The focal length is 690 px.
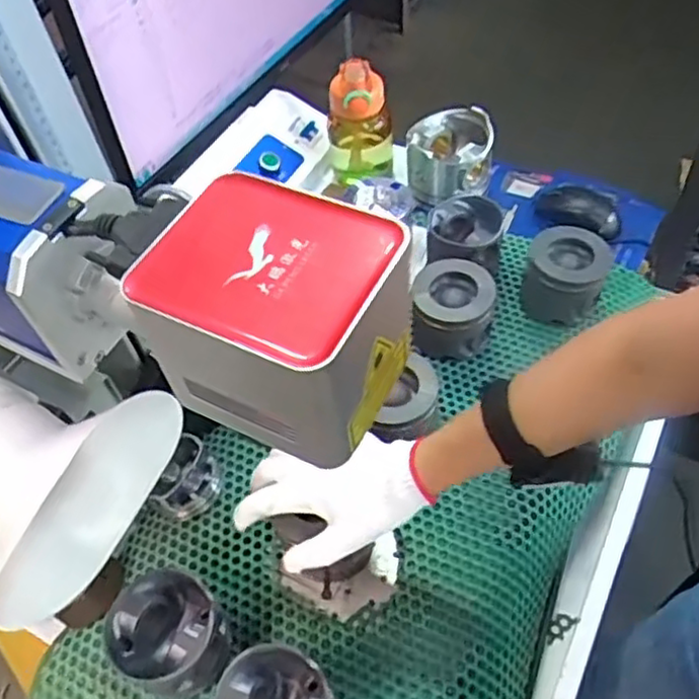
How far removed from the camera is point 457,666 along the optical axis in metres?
0.60

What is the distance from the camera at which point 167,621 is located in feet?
1.96

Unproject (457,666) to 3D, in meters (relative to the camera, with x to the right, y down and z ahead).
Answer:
(0.093, 0.272, 0.596)

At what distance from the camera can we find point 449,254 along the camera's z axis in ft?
2.64

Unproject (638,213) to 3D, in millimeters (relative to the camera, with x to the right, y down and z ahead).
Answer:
(422, -199, 1013)

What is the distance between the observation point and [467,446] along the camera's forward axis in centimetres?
53.3

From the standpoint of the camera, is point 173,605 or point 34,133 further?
point 173,605

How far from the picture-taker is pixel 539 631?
67.5 centimetres

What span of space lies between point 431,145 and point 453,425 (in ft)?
1.82

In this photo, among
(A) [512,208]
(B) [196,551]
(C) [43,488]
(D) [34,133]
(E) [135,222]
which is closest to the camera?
(E) [135,222]

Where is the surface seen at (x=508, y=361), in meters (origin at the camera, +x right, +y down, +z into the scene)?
(0.181, 0.013, 0.791)

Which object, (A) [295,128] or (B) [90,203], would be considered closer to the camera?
(B) [90,203]

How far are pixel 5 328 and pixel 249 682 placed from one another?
0.32 meters

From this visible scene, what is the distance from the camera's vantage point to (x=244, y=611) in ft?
2.08

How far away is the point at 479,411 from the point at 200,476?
303mm

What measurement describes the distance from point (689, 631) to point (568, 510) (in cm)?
15.2

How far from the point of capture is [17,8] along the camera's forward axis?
0.48 metres

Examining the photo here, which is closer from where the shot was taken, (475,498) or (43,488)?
(43,488)

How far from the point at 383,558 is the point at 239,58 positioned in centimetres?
107.6

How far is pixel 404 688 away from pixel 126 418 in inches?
12.90

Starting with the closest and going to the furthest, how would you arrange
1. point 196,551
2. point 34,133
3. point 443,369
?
point 34,133, point 196,551, point 443,369

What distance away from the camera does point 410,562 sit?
2.144 ft

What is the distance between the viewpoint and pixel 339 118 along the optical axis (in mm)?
938
